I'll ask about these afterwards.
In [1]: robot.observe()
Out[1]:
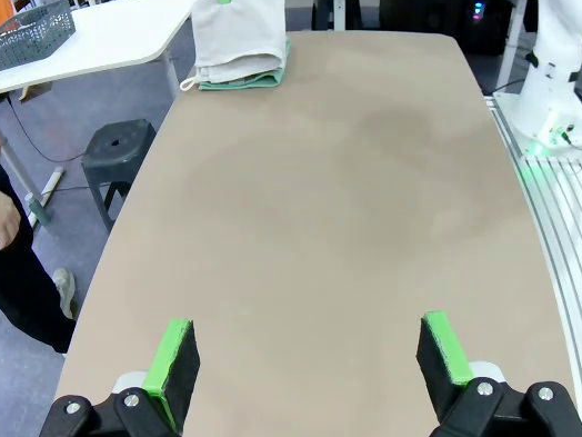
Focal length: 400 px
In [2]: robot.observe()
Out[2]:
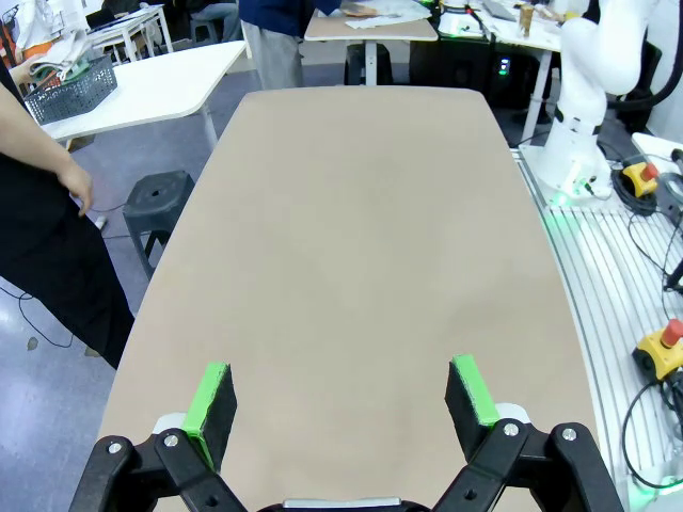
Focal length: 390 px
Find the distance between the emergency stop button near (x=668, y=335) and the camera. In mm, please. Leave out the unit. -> 470
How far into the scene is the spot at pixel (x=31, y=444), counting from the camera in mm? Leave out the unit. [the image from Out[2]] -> 1144
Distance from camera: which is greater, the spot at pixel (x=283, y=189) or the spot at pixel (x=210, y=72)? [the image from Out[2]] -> spot at pixel (x=210, y=72)
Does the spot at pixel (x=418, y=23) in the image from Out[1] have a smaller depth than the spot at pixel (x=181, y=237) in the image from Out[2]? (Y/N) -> N
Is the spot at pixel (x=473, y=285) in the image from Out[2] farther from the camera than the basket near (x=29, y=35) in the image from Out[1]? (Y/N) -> N
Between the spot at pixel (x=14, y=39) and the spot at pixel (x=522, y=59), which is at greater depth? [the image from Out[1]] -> spot at pixel (x=522, y=59)
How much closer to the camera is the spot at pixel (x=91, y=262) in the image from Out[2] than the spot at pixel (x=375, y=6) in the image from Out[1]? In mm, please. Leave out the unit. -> 1929
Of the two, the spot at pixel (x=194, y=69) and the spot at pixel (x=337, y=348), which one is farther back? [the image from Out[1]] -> spot at pixel (x=194, y=69)
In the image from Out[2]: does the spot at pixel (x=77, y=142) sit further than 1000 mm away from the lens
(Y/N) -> Y
